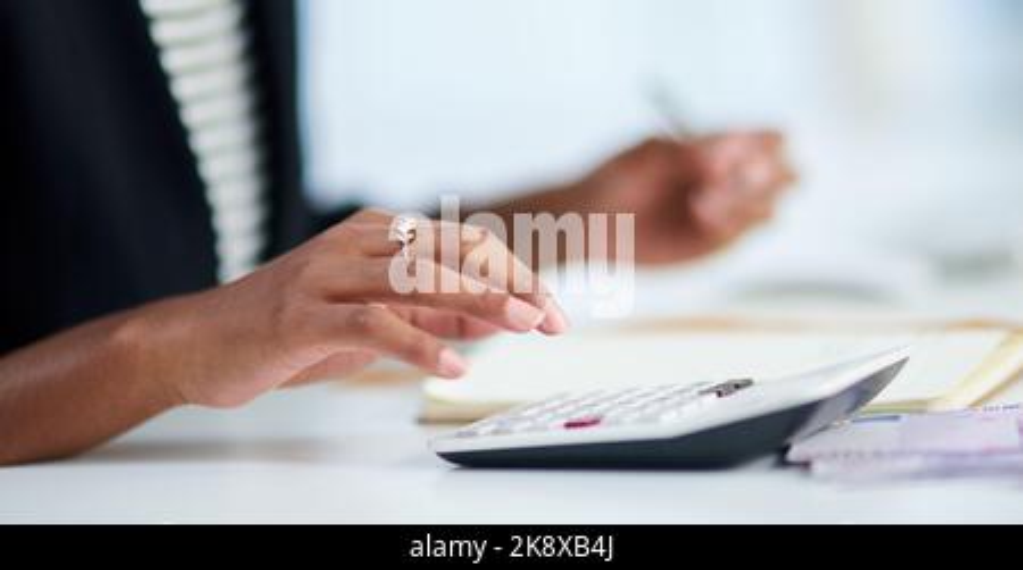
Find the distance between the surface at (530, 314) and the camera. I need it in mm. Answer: Around 1012 mm.
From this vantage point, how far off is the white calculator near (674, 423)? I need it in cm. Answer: Around 96.6 cm.
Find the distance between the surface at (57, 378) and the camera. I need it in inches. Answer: Around 43.1 in.
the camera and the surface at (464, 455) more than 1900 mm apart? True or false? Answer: False.
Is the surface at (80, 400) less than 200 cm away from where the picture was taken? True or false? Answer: True.
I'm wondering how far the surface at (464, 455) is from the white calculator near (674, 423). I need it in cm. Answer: Around 9.0 cm.
